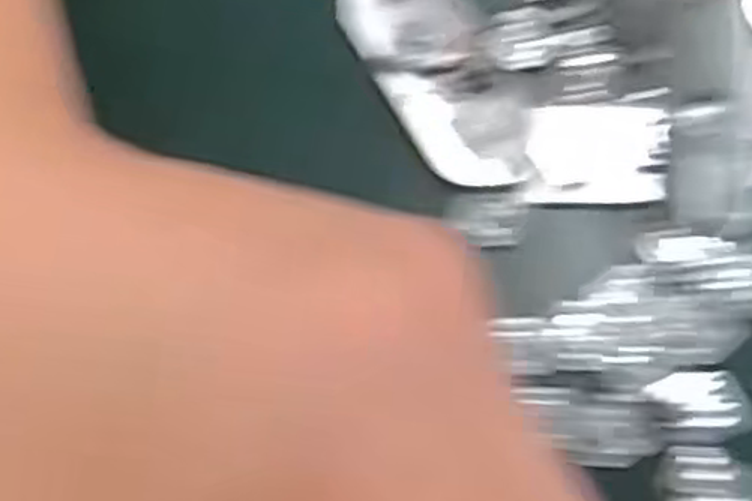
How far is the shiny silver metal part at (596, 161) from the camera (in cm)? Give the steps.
Opposite edges: (527, 152), (667, 152)
Actual size ≈ 2.5 cm
Size in the image = 667 - 527 = 140 px
Focal length ≈ 1080 px
Distance from the camera = focal length × actual size / size in the image = 1080 × 2.5 / 140 = 19.3 cm
